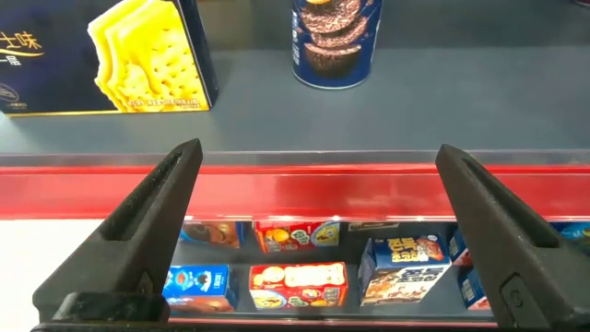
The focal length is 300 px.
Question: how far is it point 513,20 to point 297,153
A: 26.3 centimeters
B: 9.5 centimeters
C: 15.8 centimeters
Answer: A

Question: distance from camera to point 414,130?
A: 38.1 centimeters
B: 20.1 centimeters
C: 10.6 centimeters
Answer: B

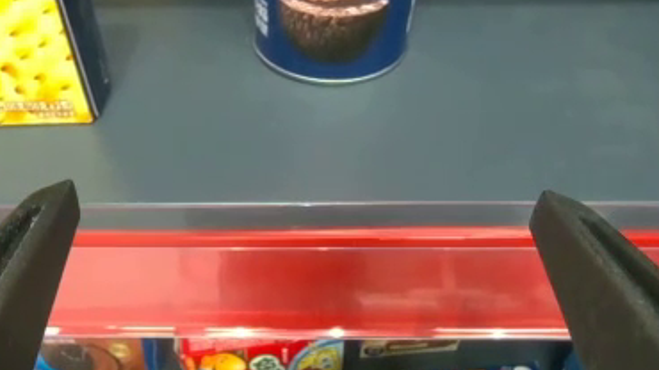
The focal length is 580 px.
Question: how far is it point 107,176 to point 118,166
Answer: 0.6 centimeters

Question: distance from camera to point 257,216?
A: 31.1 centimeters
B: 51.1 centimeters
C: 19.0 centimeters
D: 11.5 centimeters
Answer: C

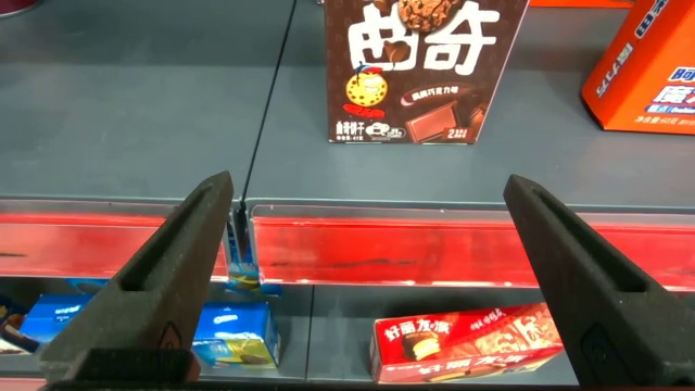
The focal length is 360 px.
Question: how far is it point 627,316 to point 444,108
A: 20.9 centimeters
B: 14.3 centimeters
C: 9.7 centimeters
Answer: B

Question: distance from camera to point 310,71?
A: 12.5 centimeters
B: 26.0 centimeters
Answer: B

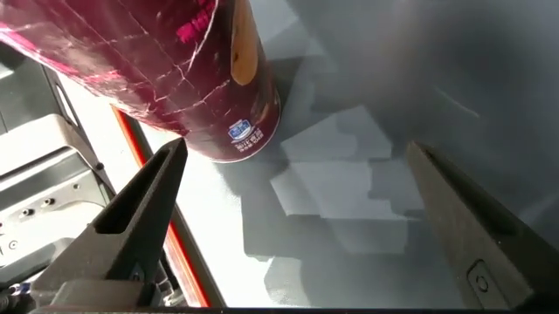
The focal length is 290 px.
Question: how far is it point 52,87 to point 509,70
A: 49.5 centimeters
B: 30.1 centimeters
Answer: A

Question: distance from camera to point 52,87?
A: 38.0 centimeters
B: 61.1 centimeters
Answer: A

